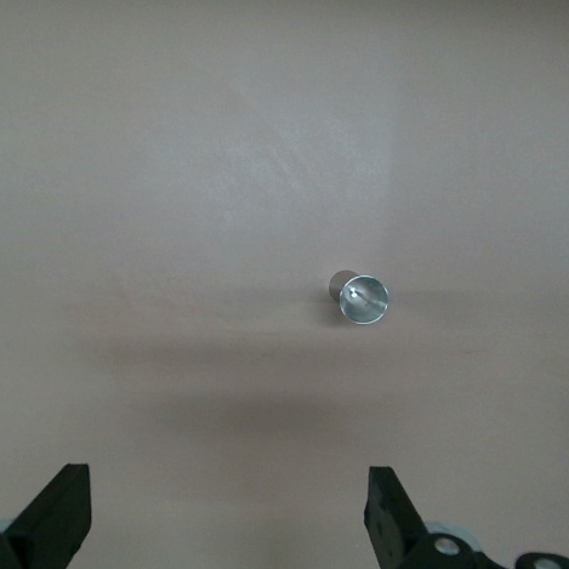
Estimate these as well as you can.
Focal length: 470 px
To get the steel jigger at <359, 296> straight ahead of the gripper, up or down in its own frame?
Up
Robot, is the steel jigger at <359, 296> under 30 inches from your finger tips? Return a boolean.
True
